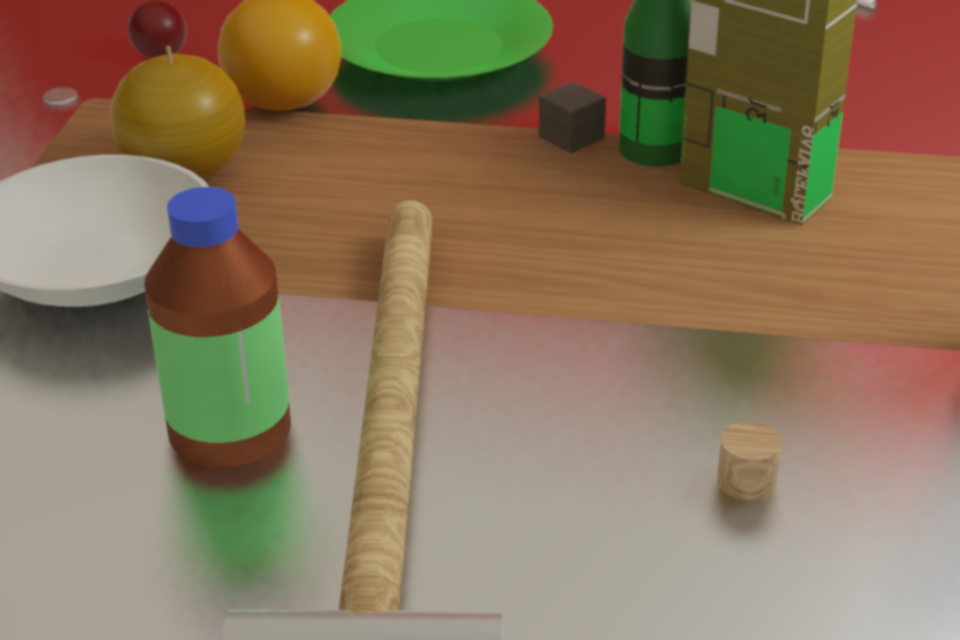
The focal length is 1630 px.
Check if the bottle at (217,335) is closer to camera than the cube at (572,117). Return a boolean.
true

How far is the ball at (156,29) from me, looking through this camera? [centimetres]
around 109.4 cm

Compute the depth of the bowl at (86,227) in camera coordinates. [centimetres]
around 93.3 cm

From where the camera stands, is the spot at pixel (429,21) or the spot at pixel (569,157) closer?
the spot at pixel (569,157)

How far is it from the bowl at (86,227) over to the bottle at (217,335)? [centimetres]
around 24.5 cm

